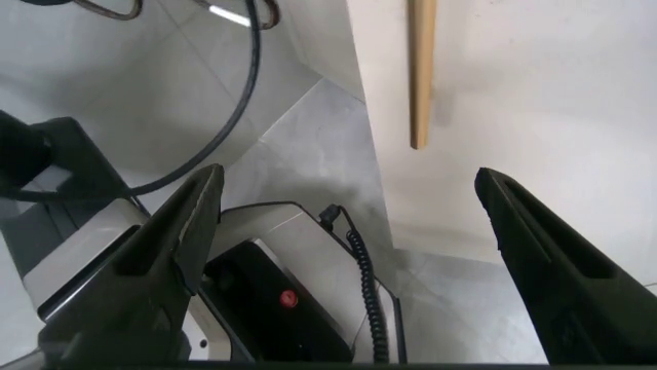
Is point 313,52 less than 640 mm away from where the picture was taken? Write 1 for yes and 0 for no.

0

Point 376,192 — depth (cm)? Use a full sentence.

Point 376,192 appears at a camera distance of 81.8 cm.

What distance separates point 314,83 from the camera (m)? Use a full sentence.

Along the camera's viewing axis, point 314,83 is 0.946 m out.

